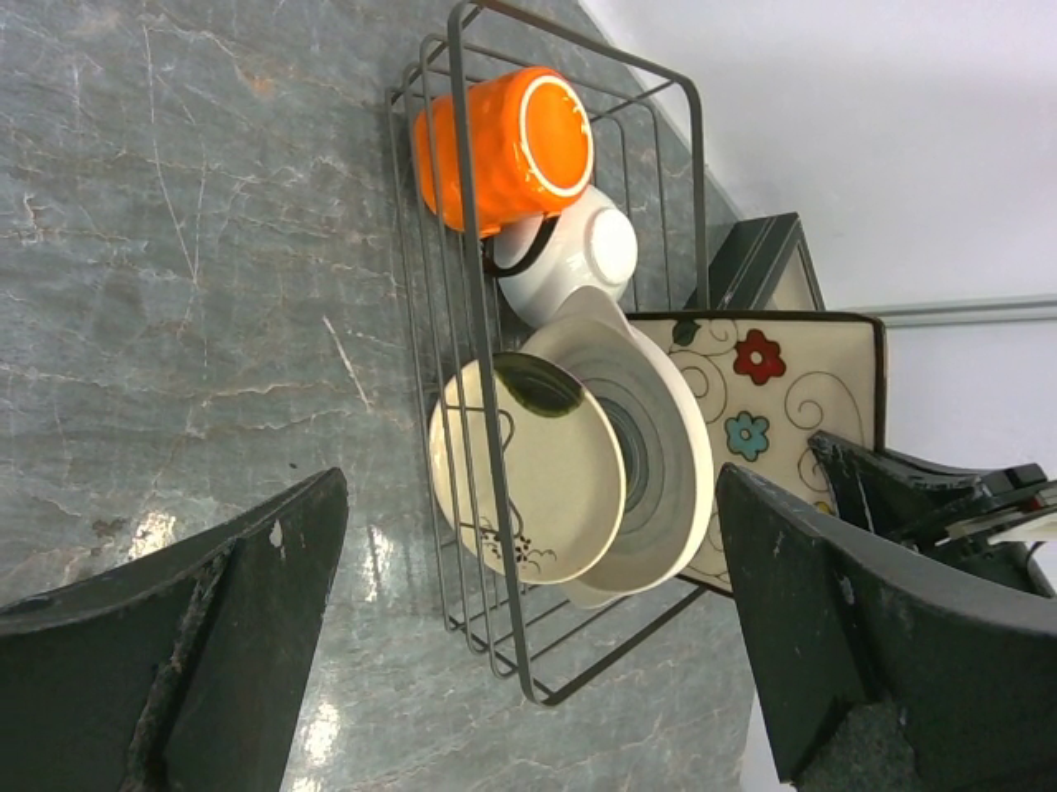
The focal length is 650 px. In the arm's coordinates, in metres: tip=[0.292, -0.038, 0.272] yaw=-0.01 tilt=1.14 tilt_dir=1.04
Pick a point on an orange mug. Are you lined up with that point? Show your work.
Orange mug: at (530, 131)
Going straight down, the gripper lands at: (162, 447)
Gap right in the image: about 0.154 m
Gap up in the image: about 0.178 m
Image right, in the arm's axes = (cos(yaw), sin(yaw)) = (cos(-0.01), sin(-0.01)) = (1.000, -0.010)
Image up, in the arm's axes = (-sin(yaw), cos(yaw)) = (0.010, 1.000)
Move = gap right * image right + gap up * image up = 0.154 * (1.000, -0.010) + 0.178 * (0.010, 1.000) = (0.156, 0.176) m
Target = tip + move = (0.292, -0.038) + (0.156, 0.176) = (0.448, 0.138) m
Length of the move = sqrt(0.156^2 + 0.176^2) = 0.235 m
Lined up (within 0.02 m)? 0.235 >= 0.02, so no
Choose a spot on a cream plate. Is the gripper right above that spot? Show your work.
Cream plate: at (564, 462)
Going straight down, the gripper lands at: (162, 447)
Gap right in the image: about 0.191 m
Gap up in the image: about -0.013 m
Image right, in the arm's axes = (cos(yaw), sin(yaw)) = (cos(-0.01), sin(-0.01)) = (1.000, -0.010)
Image up, in the arm's axes = (-sin(yaw), cos(yaw)) = (0.010, 1.000)
Move = gap right * image right + gap up * image up = 0.191 * (1.000, -0.010) + (-0.013) * (0.010, 1.000) = (0.191, -0.015) m
Target = tip + move = (0.292, -0.038) + (0.191, -0.015) = (0.483, -0.053) m
Length of the move = sqrt(0.191^2 + (-0.015)^2) = 0.192 m
Lined up (within 0.02 m)? 0.192 >= 0.02, so no
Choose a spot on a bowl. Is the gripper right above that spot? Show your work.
Bowl: at (639, 388)
Going straight down, the gripper lands at: (162, 447)
Gap right in the image: about 0.211 m
Gap up in the image: about 0.031 m
Image right, in the arm's axes = (cos(yaw), sin(yaw)) = (cos(-0.01), sin(-0.01)) = (1.000, -0.010)
Image up, in the arm's axes = (-sin(yaw), cos(yaw)) = (0.010, 1.000)
Move = gap right * image right + gap up * image up = 0.211 * (1.000, -0.010) + 0.031 * (0.010, 1.000) = (0.211, 0.029) m
Target = tip + move = (0.292, -0.038) + (0.211, 0.029) = (0.503, -0.009) m
Length of the move = sqrt(0.211^2 + 0.029^2) = 0.213 m
Lined up (within 0.02 m)? 0.213 >= 0.02, so no
